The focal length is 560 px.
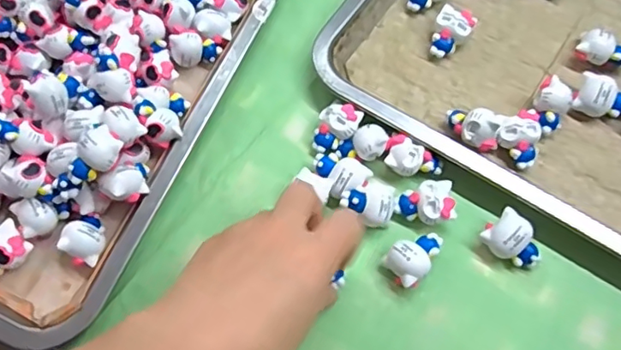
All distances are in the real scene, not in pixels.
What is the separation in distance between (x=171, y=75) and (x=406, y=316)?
0.701 ft

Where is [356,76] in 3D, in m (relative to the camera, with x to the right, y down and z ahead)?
(0.031, -0.067, 0.381)

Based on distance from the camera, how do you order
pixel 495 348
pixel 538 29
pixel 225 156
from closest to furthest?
1. pixel 495 348
2. pixel 225 156
3. pixel 538 29

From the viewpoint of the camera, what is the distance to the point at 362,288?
1.069 ft

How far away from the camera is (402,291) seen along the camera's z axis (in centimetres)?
32.5

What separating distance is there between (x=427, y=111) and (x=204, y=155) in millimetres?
150

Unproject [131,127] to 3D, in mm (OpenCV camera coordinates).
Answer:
(-105, -28, 324)

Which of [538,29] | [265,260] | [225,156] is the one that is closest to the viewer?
[265,260]

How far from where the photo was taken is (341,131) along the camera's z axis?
0.35 m

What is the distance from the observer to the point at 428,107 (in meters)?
0.37

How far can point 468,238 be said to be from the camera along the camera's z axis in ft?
1.10

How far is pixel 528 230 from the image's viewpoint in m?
0.32

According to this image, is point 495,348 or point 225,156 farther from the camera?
point 225,156

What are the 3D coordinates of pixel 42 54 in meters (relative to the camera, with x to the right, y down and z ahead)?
(-0.181, -0.081, 0.368)

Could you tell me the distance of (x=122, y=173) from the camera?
0.32m

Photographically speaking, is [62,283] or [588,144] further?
[588,144]

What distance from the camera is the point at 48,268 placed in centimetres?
33.2

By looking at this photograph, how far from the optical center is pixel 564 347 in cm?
31.4

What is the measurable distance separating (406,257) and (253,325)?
111mm

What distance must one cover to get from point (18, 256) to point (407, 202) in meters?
0.23

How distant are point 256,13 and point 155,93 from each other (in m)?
0.09

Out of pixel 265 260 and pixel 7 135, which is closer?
pixel 265 260

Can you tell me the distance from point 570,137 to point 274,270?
22.6cm
